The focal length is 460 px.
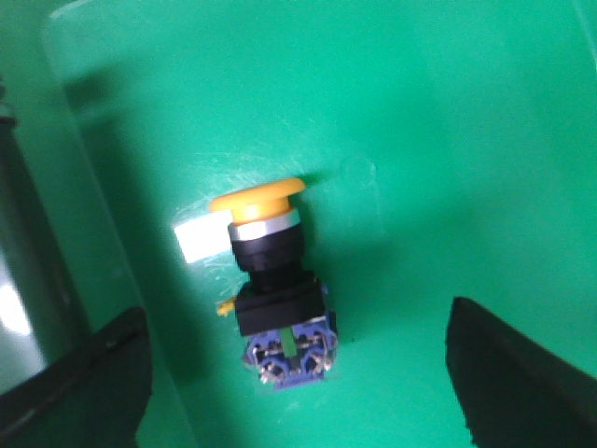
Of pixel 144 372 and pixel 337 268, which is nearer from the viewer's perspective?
pixel 144 372

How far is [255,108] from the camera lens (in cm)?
20.2

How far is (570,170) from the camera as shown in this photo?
19.7 cm

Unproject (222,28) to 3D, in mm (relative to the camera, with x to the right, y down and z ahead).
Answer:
(-32, -81, 202)

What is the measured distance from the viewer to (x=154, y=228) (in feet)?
0.667

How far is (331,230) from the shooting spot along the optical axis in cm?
20.2

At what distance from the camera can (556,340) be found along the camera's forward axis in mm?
199

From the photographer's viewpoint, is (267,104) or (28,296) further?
(267,104)

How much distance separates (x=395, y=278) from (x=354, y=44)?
0.338 feet

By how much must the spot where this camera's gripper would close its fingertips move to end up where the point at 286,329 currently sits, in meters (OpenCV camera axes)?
(-0.006, 0.012, 0.056)

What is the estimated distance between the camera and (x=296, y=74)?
0.201 m

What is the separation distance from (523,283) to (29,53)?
0.227 metres

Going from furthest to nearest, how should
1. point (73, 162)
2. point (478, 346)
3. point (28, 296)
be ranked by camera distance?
point (73, 162) > point (28, 296) > point (478, 346)

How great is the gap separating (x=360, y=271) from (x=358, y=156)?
0.050m

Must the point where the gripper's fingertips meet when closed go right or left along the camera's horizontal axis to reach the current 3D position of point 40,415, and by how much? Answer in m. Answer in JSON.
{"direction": "left", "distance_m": 0.042}

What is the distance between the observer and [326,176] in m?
0.201

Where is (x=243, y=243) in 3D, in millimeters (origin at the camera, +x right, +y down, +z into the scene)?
(-19, 11, 172)

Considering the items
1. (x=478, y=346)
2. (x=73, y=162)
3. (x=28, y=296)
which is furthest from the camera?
(x=73, y=162)

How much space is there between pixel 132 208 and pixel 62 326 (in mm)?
70

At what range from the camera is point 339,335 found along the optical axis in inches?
7.97

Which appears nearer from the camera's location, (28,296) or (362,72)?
(28,296)

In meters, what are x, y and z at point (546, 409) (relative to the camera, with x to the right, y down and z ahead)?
(0.041, 0.032, 0.075)

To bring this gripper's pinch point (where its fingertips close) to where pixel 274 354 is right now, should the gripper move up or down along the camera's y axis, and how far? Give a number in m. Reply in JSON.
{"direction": "down", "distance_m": 0.022}

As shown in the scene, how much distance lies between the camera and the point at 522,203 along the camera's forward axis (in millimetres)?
199

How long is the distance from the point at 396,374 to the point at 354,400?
0.071 ft

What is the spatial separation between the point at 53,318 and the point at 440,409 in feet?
0.519

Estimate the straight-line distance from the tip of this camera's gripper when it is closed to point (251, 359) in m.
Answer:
0.068
